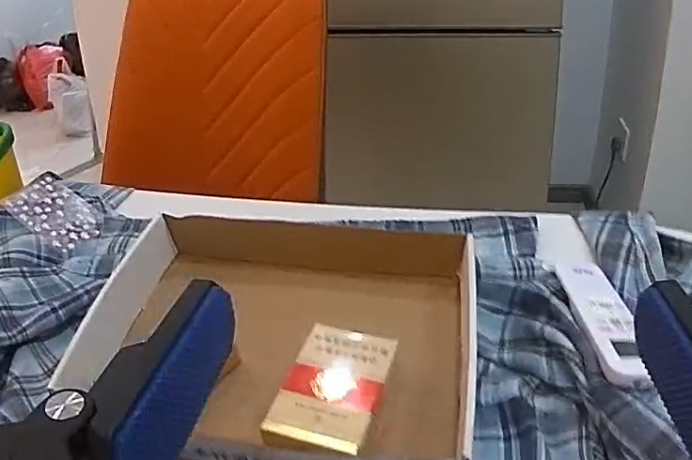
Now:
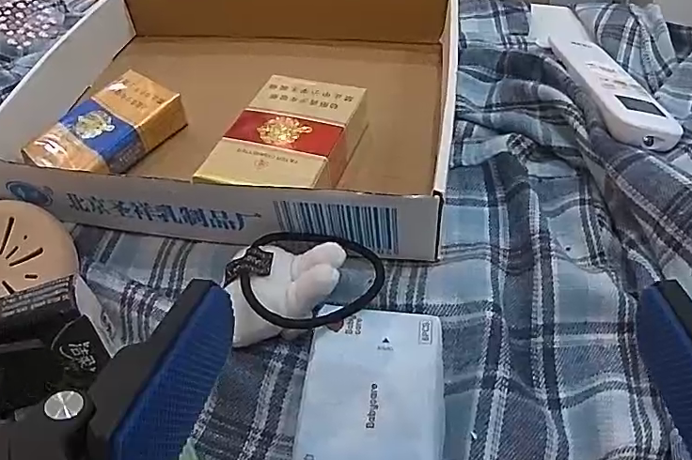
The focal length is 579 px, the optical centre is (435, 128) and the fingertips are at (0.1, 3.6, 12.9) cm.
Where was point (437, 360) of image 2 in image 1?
out of view
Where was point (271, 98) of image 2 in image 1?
[316, 350]
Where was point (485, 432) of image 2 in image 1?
out of view
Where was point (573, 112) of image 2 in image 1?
[574, 358]
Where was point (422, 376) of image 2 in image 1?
out of view
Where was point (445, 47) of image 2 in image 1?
[463, 297]
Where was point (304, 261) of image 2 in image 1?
out of view
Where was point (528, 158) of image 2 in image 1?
[536, 394]
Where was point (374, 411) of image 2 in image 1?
out of view
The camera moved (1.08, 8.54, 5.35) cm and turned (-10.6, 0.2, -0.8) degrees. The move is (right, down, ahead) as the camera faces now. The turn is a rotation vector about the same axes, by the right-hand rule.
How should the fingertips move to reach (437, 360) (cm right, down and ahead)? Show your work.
Same point in image 1: out of view, so can't triangulate
Estimated depth ≈ 17.3 cm
Right of the camera ≈ 0.1 cm
Down from the camera ≈ 7.3 cm
From the fingertips = (right, down, depth) - fingertips = (0.1, 7.3, 17.3) - (0.1, 3.6, 12.9) = (0.0, 3.7, 4.4) cm
If I closed now, would that point be between the fingertips? no
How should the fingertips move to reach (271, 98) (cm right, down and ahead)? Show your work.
Same point in image 1: (316, 350)
Lens distortion: too large to triangulate
Estimated depth ≈ 28.6 cm
Right of the camera ≈ -8.3 cm
Down from the camera ≈ -1.5 cm
From the fingertips = (right, down, depth) - fingertips = (-8.3, -1.5, 28.6) - (0.1, 3.6, 12.9) = (-8.4, -5.1, 15.7) cm
If I closed now, would that point be between the fingertips? no
